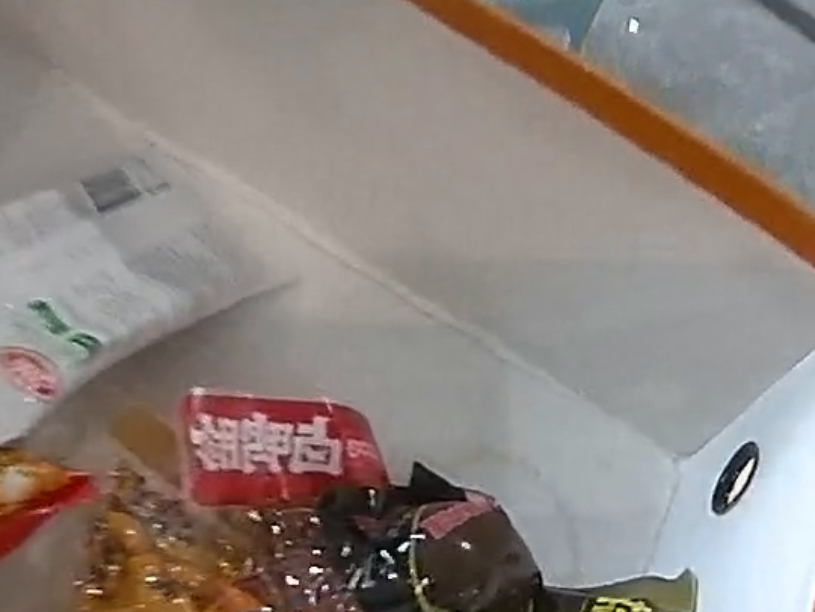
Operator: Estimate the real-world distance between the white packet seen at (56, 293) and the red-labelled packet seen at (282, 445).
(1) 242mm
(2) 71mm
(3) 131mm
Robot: 2
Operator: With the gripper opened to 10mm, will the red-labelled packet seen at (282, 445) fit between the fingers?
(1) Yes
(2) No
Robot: 2
